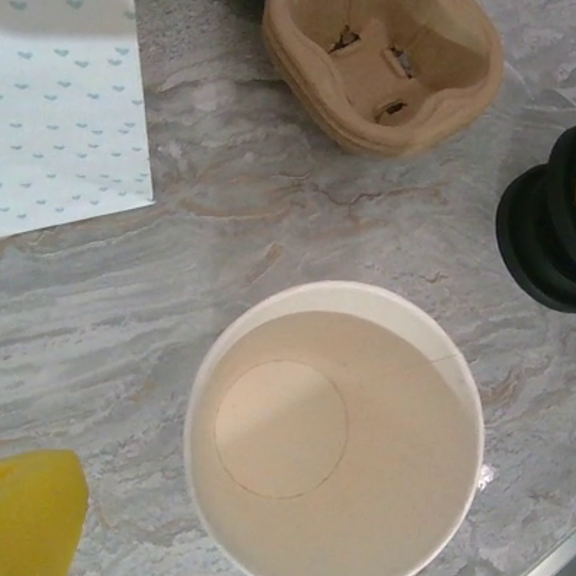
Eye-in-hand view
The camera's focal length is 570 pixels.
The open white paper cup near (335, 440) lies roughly 17.6 cm from the fingertips.
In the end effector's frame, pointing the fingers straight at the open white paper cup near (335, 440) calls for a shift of 1.4 cm to the left and 11.3 cm down.
